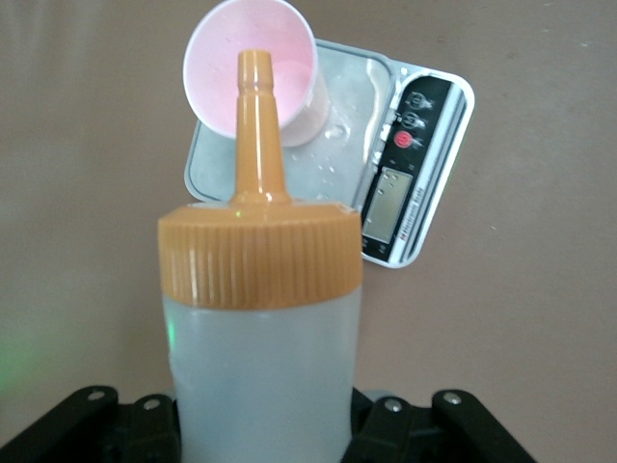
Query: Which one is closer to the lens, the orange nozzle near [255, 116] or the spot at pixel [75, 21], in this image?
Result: That would be the orange nozzle near [255, 116].
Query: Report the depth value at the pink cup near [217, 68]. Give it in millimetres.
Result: Around 215 millimeters.
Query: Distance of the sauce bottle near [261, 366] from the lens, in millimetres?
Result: Around 80 millimeters.
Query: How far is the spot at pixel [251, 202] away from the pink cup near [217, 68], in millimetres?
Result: Close to 146 millimeters.
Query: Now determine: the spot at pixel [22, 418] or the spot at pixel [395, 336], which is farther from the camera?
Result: The spot at pixel [22, 418], I'd say.
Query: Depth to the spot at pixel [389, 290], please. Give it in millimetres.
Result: About 312 millimeters.
